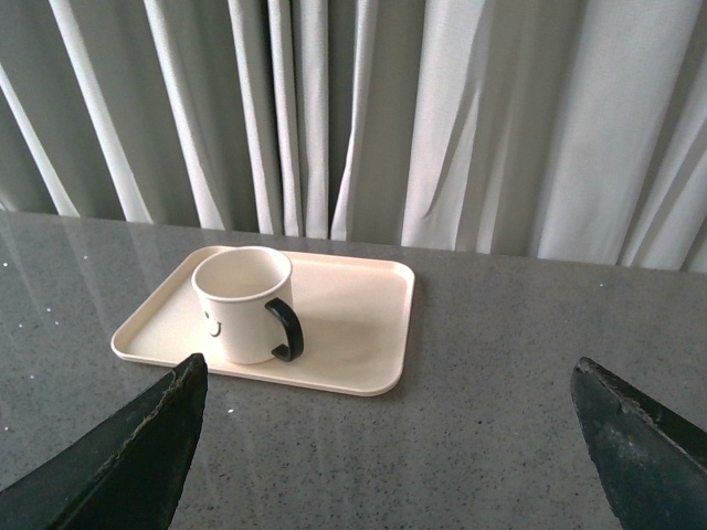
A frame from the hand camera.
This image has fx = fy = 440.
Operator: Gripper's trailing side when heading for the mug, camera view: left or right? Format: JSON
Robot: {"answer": "right"}
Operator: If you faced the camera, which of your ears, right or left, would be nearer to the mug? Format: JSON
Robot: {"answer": "right"}
